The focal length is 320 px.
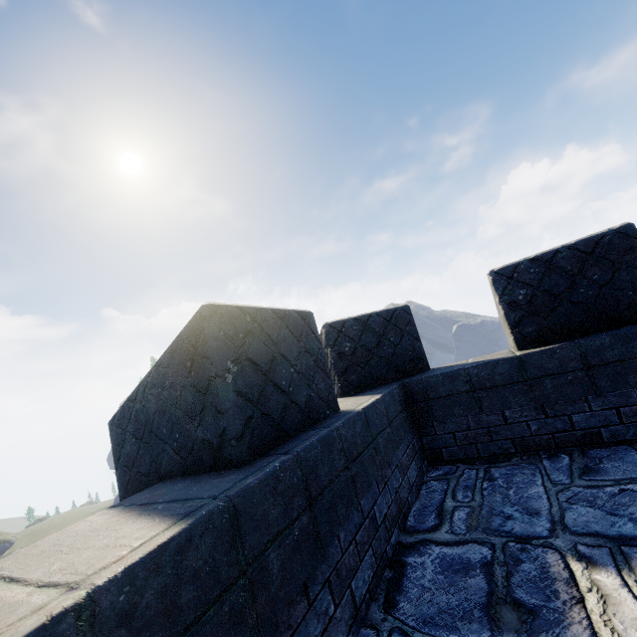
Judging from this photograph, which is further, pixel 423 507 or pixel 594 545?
pixel 423 507

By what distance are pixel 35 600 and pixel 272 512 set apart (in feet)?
2.72

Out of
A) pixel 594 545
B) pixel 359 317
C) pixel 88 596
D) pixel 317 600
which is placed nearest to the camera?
pixel 88 596

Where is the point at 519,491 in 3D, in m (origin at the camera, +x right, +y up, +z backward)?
(1.70, -1.46, -2.70)

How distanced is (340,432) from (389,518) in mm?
884

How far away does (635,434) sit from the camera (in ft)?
9.59

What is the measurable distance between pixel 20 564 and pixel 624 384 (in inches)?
171

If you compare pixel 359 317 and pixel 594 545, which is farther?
pixel 359 317

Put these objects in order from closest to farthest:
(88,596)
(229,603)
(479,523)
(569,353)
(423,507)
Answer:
1. (88,596)
2. (229,603)
3. (479,523)
4. (423,507)
5. (569,353)

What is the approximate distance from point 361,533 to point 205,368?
4.81 feet

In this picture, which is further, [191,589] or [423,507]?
[423,507]

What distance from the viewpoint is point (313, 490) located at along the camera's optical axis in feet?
5.82

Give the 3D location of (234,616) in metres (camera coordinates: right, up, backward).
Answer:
(-0.31, -1.08, -1.16)

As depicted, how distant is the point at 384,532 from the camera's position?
2.34 meters

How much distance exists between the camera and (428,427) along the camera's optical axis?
3.77 metres

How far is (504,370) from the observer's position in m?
3.41

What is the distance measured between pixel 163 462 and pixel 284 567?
3.50ft

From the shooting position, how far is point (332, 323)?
13.7 feet

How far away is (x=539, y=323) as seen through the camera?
138 inches

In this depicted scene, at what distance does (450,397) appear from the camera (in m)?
3.66

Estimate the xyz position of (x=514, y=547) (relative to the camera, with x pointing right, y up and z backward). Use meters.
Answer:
(1.26, -1.48, -2.05)

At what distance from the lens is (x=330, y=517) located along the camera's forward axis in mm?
1833

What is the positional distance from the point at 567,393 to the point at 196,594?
11.7 feet
